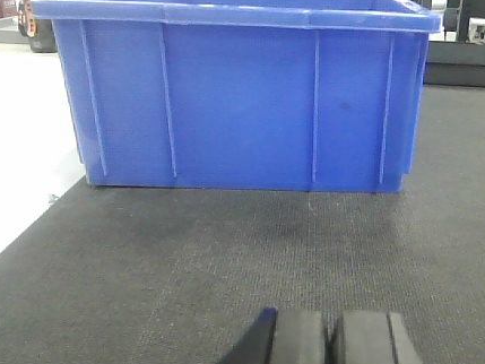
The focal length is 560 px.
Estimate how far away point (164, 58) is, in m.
0.49
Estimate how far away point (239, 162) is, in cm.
54.0
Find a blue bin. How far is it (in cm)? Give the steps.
Position in the image: (204, 85)
Edge pixels: (66, 82), (420, 90)
Size in the image = √((420 - 66)² + (90 - 82)²) = 354 px
True size ≈ 32.0 cm
Distance = focal length × true size / size in the image = 560 × 32.0 / 354 = 50.6 cm
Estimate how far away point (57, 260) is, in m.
0.42
